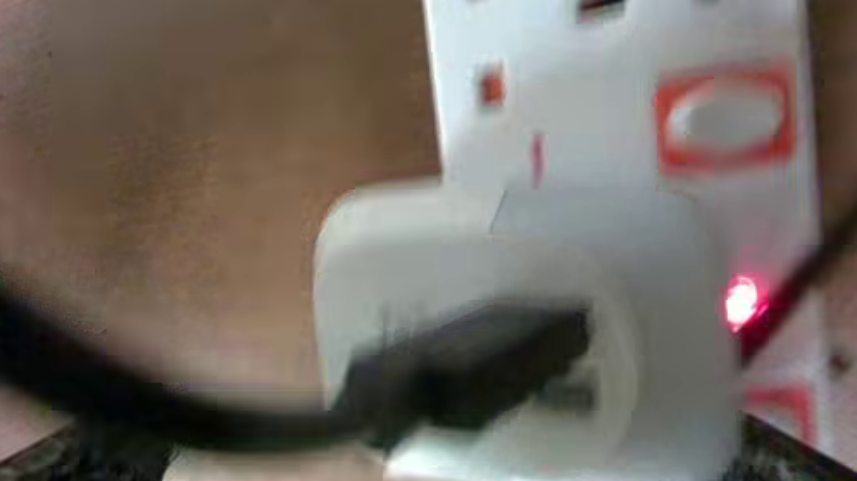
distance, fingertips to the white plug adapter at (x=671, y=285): 0.047 metres
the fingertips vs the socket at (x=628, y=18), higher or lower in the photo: lower
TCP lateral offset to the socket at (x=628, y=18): right 0.034 metres
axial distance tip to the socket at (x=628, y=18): 0.032 metres
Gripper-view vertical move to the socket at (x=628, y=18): up
